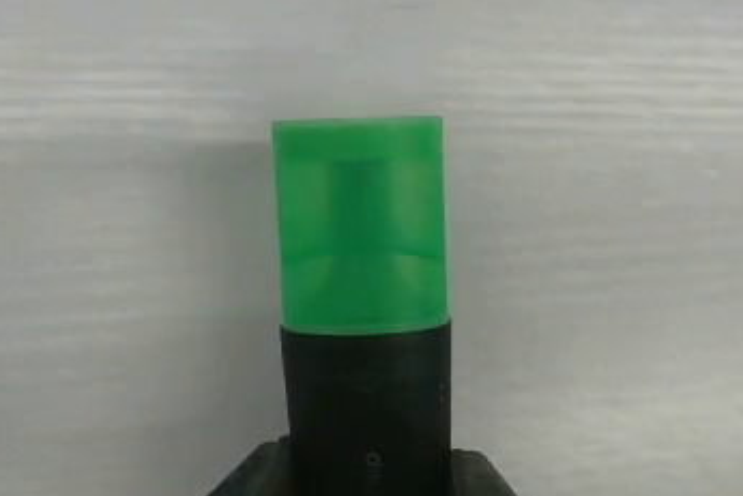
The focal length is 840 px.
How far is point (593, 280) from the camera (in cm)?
16.8
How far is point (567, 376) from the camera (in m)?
0.172
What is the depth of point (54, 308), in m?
0.153
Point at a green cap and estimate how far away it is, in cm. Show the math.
Pixel: (361, 181)
Endpoints: (357, 121), (364, 333)
Size in pixels = √((364 - 357)² + (333 - 121)²) = 212 px
True size ≈ 3.1 cm
Distance from the camera = focal length · true size / size in pixels = 840 · 3.1 / 212 = 12.3 cm
